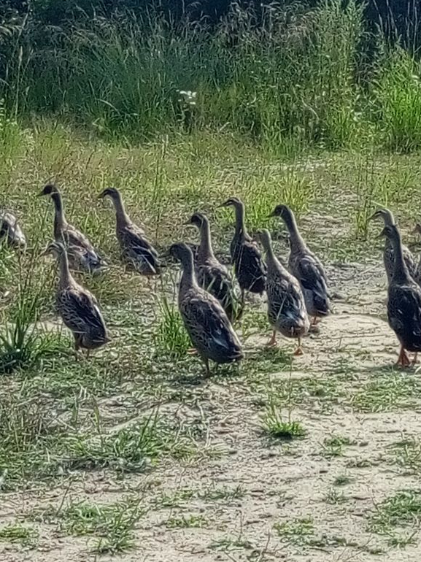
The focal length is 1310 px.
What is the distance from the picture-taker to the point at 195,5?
1812cm

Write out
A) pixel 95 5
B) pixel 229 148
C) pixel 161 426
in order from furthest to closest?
pixel 95 5
pixel 229 148
pixel 161 426

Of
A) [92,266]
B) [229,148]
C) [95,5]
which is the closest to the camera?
[92,266]

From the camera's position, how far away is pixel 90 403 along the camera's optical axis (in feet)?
20.9

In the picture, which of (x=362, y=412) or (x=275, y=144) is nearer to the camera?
(x=362, y=412)

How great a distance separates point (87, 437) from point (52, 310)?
2.03 meters

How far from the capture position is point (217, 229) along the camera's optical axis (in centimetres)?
994

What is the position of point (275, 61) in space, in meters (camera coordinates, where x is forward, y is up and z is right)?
(14.09, 2.36, 0.70)

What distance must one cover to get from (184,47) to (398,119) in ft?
9.83

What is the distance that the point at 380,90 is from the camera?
14.0 metres

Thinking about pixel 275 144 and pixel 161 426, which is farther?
pixel 275 144

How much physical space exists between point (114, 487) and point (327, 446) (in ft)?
3.32

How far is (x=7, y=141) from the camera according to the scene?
1134cm

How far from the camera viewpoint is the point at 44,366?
22.5 feet

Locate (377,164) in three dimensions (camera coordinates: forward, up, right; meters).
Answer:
(12.47, 1.11, 1.59)

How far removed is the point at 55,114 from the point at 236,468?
29.3 ft

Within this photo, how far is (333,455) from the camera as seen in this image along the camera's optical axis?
5701mm

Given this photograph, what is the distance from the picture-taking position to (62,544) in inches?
193

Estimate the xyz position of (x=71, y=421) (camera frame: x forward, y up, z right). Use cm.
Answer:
(608, -65, -65)

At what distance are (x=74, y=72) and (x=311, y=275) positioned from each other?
7.89 metres

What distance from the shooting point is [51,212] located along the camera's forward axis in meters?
9.37

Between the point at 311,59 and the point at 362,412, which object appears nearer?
the point at 362,412

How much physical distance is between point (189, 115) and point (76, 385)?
7.50 metres
